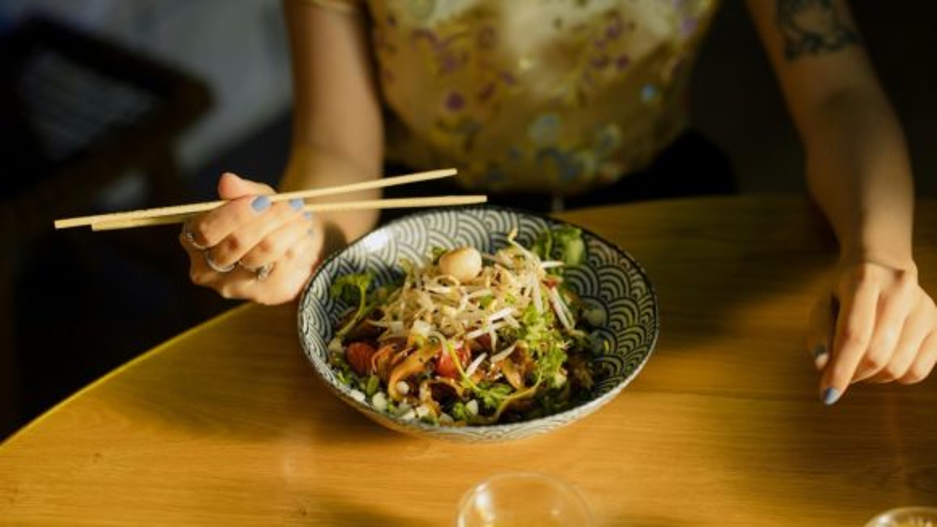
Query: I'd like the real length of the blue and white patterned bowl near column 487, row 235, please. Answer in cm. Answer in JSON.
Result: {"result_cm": 20.5}
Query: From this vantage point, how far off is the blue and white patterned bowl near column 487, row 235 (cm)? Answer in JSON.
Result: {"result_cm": 98.2}
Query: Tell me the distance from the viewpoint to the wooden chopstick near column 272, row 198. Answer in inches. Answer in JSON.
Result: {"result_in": 34.6}
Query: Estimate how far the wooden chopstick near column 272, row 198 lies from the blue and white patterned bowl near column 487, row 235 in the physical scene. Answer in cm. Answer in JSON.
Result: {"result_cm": 15.8}
